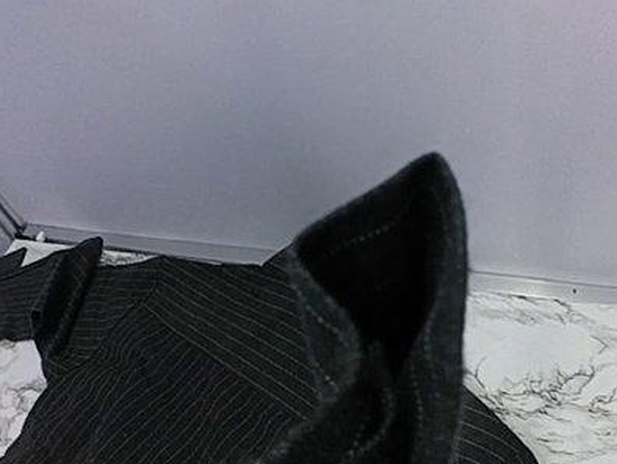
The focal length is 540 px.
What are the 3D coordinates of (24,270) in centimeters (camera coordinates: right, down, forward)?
(-39.8, 5.0, 68.3)

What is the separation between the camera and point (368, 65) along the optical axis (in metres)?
0.360

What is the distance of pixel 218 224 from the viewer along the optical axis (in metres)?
0.581

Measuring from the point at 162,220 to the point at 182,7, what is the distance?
29.6 cm

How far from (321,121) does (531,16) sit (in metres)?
0.183

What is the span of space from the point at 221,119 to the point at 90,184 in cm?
25.8

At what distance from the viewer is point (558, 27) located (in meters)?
0.283

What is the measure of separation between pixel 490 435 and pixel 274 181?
0.286 meters

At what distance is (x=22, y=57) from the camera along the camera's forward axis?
0.485 metres

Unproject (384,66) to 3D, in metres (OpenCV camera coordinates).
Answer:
(0.051, -0.113, 0.356)

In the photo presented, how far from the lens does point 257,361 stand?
45.1 centimetres

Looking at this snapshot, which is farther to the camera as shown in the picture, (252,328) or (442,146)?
(252,328)

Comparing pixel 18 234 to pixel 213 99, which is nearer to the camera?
pixel 213 99

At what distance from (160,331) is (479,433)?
1.035ft

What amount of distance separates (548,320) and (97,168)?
1.630ft

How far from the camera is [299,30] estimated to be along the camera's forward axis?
0.357 meters

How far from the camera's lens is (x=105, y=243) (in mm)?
675

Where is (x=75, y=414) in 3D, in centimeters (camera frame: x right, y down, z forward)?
(-22.8, 17.4, 47.1)

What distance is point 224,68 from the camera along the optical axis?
40.8cm

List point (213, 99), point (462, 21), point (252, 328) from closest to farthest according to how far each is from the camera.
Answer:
1. point (462, 21)
2. point (213, 99)
3. point (252, 328)

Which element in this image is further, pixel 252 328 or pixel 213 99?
pixel 252 328

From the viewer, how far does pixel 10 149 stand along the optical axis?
2.099 ft

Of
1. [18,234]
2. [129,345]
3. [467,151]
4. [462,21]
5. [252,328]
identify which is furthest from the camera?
[18,234]
